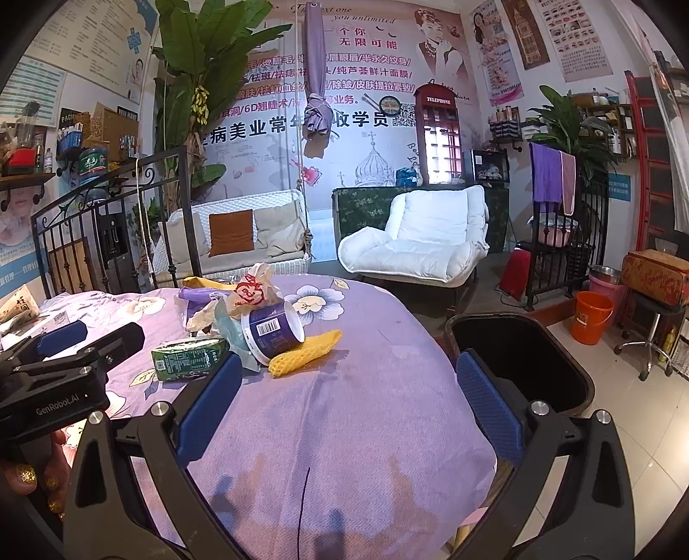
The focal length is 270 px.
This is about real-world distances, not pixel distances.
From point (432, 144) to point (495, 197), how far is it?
35.52 inches

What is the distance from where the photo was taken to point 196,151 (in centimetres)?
187.4

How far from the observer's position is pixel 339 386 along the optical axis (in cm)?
27.5

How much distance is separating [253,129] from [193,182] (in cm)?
81.6

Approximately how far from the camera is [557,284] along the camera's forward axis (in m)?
1.376

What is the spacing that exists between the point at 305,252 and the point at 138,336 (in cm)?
146.4

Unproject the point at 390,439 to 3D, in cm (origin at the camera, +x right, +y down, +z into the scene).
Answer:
(3.6, 13.8, 19.8)

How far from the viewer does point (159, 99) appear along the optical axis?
5.752 ft

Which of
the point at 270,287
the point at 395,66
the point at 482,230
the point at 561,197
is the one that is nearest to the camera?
the point at 270,287

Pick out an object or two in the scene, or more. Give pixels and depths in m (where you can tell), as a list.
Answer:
- orange bucket (592, 316)
- black plastic bin (516, 357): 0.459 m

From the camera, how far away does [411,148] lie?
8.657 feet

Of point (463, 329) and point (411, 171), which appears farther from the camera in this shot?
point (411, 171)

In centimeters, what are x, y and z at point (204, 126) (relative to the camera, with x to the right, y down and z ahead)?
(-128.3, -134.9, 181.2)

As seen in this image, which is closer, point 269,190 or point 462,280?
point 462,280

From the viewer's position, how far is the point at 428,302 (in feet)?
5.182

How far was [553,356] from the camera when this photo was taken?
1.128 feet

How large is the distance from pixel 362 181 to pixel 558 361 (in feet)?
8.648

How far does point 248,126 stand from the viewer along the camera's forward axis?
2.301 m
